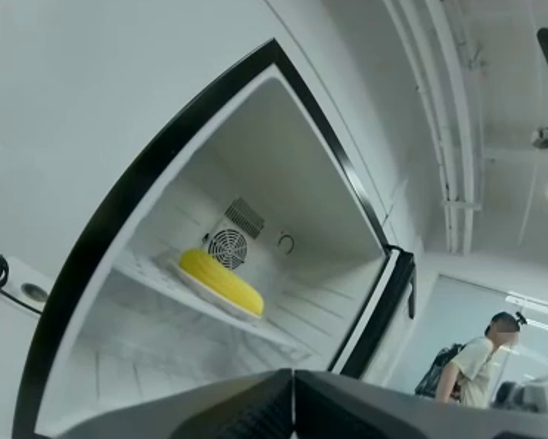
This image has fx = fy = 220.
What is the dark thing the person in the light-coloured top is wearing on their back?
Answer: A backpack
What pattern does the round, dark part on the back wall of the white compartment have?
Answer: It has a round grille pattern of dark curved slots arranged in rings.
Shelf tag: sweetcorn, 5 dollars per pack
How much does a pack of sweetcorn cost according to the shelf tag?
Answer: A pack of sweetcorn costs 5 dollars.
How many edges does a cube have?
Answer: A cube has twelve edges.
From the camera, how far is point (406, 260), in inches? Digits only.
Answer: 15.1
Tell me the distance from the viewpoint to point (290, 210). Give it in inches. Digits only.
Answer: 17.8
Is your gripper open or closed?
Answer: It is closed
Which object, point (260, 210) or the corn at (219, 281), has more distance to the camera?
Answer: point (260, 210)
Let me know the depth of point (427, 308). Give it in inches. Digits only.
Answer: 90.7
